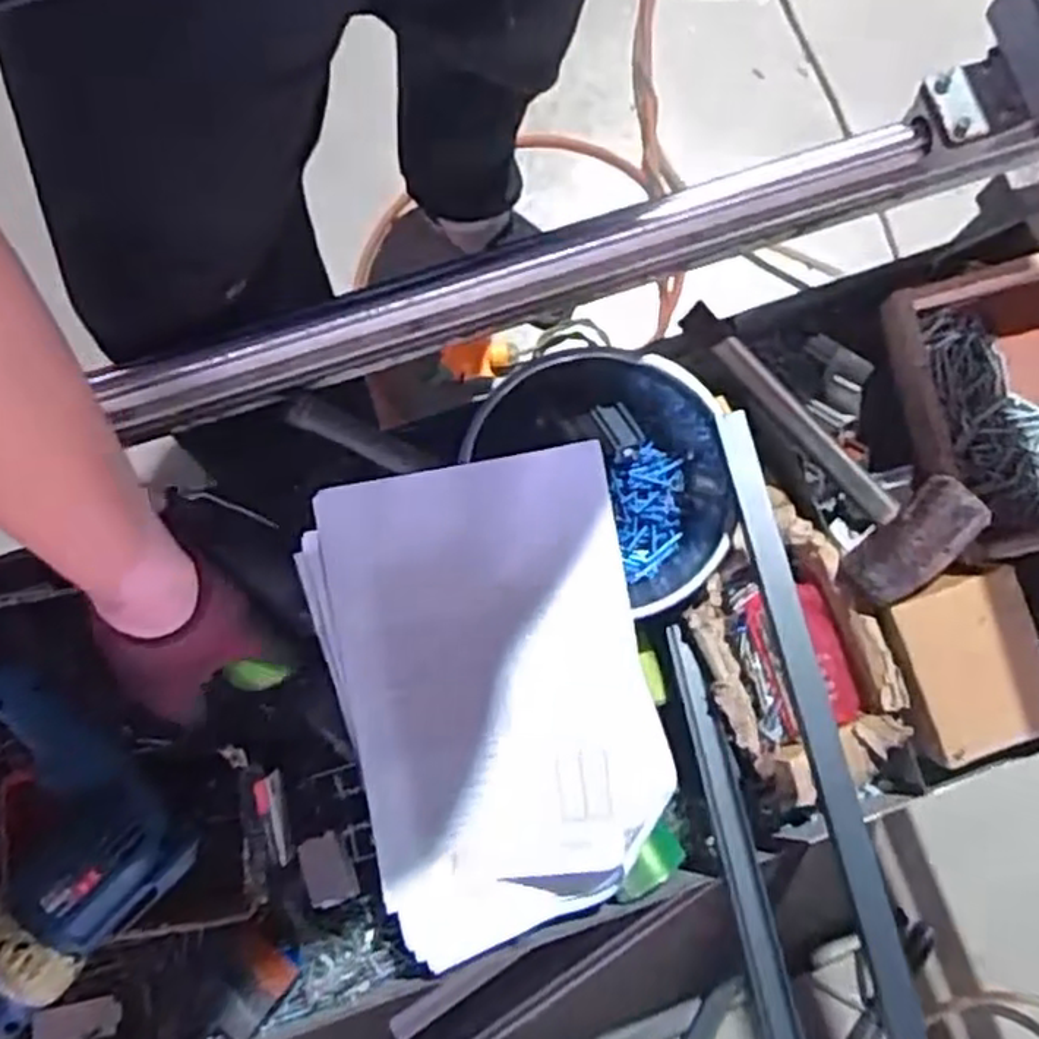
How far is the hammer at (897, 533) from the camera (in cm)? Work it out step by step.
Opposite edges: (684, 317), (942, 575)
Physical size parallel to the image plane ≈ 28.3 cm
Apparent size = √((942 − 684)² + (575 − 317)²) = 365 px
Focal length ≈ 900 px
Depth = focal length × physical size ÷ apparent size = 900 × 28.3 ÷ 365 = 69.8 cm
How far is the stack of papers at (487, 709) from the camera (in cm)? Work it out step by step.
Opposite edges: (440, 468), (544, 924)
Physical size parallel to the image plane ≈ 33.4 cm
Apparent size = √((544 − 440)² + (924 − 468)²) = 468 px
Depth = focal length × physical size ÷ apparent size = 900 × 33.4 ÷ 468 = 64.2 cm
